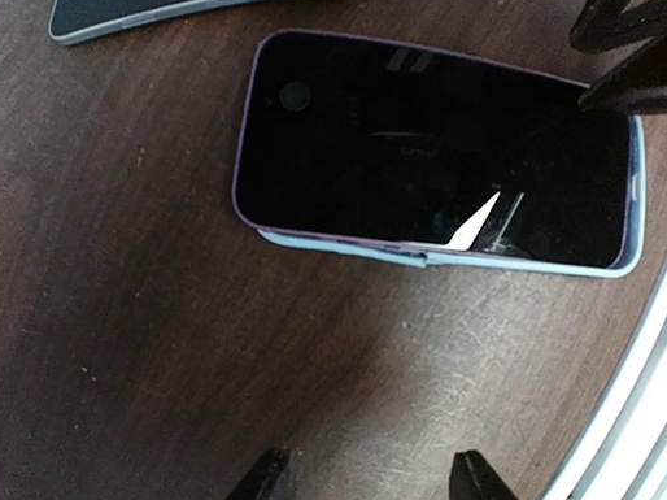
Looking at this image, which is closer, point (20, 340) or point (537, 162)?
point (537, 162)

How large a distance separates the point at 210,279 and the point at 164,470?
8.5 centimetres

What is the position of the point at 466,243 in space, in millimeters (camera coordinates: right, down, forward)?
(45, -2, 142)

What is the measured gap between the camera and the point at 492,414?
0.501 ft

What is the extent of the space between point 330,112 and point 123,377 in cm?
13.2

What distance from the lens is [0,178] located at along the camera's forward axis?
17.0cm

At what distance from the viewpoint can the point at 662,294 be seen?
149 millimetres

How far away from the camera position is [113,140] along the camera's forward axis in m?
0.167

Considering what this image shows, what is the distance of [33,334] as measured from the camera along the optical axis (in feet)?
0.544

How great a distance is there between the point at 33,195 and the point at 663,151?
0.286 metres

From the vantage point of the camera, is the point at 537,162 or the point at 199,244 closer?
the point at 537,162

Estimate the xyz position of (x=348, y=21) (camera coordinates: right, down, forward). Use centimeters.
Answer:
(0.5, -9.4, 16.3)

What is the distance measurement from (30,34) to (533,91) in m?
0.242

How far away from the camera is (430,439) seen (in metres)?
0.154

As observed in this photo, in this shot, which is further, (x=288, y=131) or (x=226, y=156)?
(x=226, y=156)

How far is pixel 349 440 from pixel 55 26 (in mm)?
225

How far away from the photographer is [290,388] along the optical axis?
0.158 meters

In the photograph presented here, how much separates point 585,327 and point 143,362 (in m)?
0.178

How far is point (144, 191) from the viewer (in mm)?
165

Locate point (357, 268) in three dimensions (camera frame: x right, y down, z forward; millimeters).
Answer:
(9, 7, 158)

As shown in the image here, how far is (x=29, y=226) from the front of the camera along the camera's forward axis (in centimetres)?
16.8
